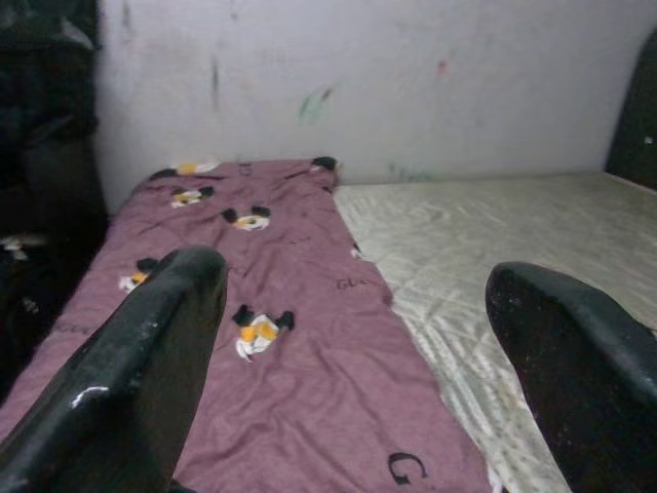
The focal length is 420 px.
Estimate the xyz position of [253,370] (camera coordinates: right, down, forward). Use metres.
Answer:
(-0.111, 0.180, 0.605)

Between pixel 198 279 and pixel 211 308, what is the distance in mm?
11

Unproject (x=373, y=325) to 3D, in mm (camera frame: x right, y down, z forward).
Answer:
(73, 131, 695)

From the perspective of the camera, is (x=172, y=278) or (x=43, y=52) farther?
(x=43, y=52)

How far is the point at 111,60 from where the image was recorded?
1148 millimetres

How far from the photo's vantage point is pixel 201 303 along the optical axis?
8.4 cm

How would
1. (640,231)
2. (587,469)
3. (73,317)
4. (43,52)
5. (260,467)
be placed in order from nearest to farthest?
(587,469)
(260,467)
(73,317)
(43,52)
(640,231)

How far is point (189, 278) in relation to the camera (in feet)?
0.26

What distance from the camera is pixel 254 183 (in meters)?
1.24

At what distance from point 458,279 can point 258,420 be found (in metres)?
0.52

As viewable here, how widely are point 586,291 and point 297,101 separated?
1.30 meters

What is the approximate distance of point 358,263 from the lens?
34.44 inches

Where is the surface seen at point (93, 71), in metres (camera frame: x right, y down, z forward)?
(-0.654, -0.488, 1.151)

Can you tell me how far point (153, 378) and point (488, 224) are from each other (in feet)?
3.80

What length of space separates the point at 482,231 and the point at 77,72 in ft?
3.55

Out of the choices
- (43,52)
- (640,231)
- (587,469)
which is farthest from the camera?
(640,231)

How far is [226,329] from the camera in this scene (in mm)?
693

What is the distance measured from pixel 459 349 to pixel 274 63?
0.98 m

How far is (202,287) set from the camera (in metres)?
0.08

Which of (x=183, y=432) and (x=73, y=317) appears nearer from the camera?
(x=183, y=432)

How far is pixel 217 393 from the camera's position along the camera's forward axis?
1.871ft

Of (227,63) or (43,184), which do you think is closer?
(43,184)

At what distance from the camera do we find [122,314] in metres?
0.07
